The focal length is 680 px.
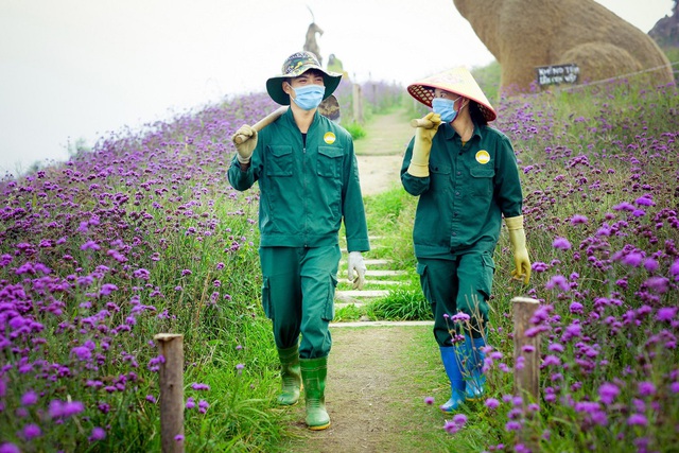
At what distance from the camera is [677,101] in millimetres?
9391

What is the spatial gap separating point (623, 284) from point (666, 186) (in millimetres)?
2359

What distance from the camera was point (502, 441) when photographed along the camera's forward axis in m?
3.38

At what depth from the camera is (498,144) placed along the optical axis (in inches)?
166

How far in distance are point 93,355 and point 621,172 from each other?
5496 millimetres

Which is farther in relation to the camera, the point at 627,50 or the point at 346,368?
the point at 627,50

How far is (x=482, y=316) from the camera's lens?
404 centimetres

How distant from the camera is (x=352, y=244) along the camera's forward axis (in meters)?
4.41

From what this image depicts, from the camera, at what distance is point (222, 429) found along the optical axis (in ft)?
11.8

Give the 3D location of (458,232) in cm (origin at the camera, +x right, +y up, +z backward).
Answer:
(72, -4, -409)

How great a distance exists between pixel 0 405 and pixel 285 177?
2226 mm

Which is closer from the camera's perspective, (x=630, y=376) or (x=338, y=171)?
(x=630, y=376)

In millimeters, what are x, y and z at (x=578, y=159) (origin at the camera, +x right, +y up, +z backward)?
(1906, 532, -5434)

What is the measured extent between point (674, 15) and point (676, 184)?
89.3 ft

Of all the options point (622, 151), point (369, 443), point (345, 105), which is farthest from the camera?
point (345, 105)

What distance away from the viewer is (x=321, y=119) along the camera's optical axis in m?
4.43

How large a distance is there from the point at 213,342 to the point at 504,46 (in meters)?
12.0

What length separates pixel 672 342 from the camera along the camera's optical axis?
249cm

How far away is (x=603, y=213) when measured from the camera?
5211mm

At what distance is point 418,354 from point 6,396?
11.3 ft

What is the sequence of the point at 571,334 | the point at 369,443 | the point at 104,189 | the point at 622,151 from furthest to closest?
the point at 622,151 → the point at 104,189 → the point at 369,443 → the point at 571,334

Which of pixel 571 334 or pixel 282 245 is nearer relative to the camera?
pixel 571 334

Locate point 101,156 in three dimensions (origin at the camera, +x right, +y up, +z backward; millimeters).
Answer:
(-3129, 920, -8961)
